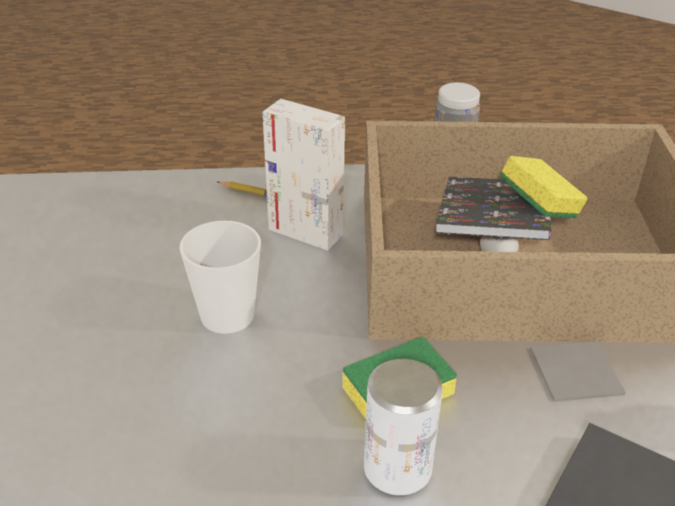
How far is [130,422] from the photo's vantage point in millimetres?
831

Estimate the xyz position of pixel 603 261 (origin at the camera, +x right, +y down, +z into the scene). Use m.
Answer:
(0.283, 0.009, 0.858)

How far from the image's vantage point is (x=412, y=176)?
113.4 centimetres

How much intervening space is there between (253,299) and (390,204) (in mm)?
299

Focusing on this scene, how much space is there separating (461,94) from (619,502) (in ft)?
1.953

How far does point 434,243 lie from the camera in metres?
1.072

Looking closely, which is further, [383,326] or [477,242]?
[477,242]

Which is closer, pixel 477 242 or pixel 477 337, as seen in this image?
pixel 477 337

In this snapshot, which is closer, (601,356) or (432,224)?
(601,356)

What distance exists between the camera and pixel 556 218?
112.0 cm

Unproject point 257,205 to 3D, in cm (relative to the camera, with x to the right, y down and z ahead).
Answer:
(-11.3, -6.7, 114.4)

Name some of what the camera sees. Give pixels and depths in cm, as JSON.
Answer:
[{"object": "can", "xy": [402, 426], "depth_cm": 69.9}, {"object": "book", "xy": [489, 211], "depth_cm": 97.6}]

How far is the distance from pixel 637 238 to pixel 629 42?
9.834 feet

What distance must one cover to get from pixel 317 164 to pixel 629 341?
421mm

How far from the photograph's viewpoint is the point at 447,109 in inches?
43.95

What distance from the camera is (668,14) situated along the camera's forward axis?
3.935m

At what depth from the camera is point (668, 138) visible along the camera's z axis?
1064mm

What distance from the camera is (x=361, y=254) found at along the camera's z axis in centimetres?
105.7
